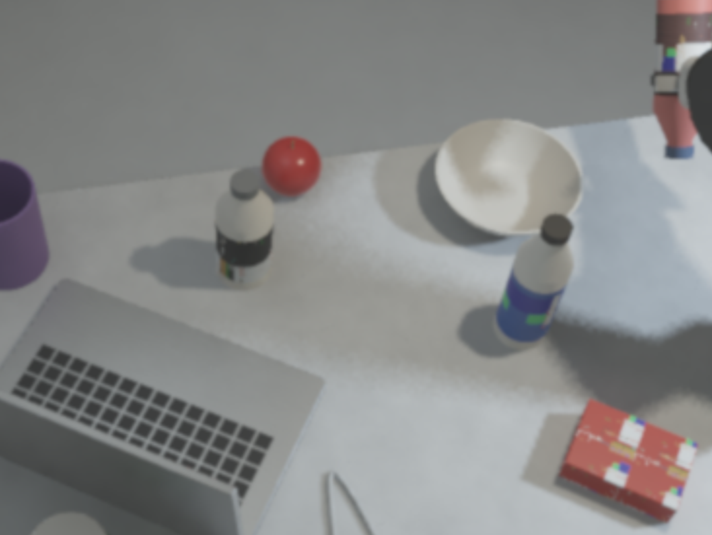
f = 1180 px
closest between the surface at (290, 423) and the surface at (448, 142): The surface at (290, 423).
dist the surface at (67, 483) to the surface at (261, 353): 0.245 metres.
range to the box at (629, 462): 1.168 metres.
the box at (629, 462)–the surface at (290, 423) distance: 0.336 metres.
